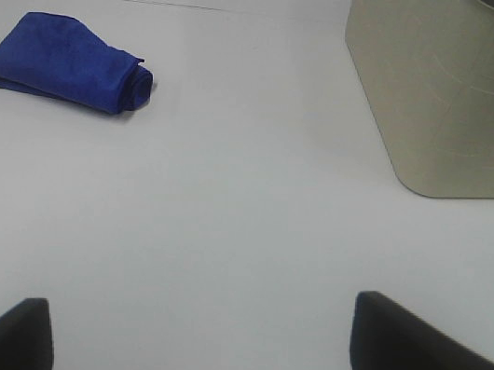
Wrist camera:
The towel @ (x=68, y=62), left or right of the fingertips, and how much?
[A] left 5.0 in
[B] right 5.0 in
[A] left 5.0 in
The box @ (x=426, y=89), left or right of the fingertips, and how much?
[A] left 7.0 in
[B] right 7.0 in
[B] right 7.0 in
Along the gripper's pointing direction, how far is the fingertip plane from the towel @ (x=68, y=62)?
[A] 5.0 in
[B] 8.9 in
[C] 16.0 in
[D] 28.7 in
[C] 16.0 in
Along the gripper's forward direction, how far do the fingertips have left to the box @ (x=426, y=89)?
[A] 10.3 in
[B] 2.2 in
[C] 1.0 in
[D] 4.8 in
[A] 10.3 in
